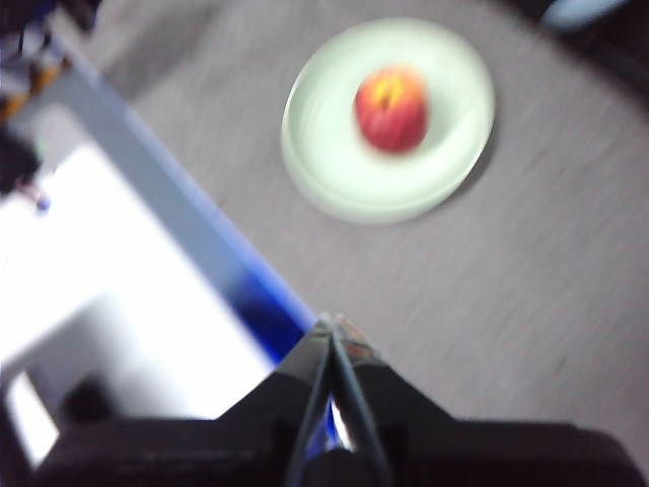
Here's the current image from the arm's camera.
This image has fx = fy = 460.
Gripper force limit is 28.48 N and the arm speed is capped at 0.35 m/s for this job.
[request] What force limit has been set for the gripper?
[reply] 28.48 N
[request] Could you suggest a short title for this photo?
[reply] Fruit on a Pale Plate
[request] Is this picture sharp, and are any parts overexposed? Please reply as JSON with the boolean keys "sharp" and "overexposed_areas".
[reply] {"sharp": false, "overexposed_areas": true}
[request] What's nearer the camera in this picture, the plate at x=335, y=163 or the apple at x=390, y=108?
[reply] The apple is in front.
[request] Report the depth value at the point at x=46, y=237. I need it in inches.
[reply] It's about 19.0 in away.
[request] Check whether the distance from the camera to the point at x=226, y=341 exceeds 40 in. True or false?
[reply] false
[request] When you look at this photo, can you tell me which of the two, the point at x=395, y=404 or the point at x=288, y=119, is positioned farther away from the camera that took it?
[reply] The point at x=288, y=119 is more distant.
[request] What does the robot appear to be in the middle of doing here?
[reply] Possibly a pick-and-place task
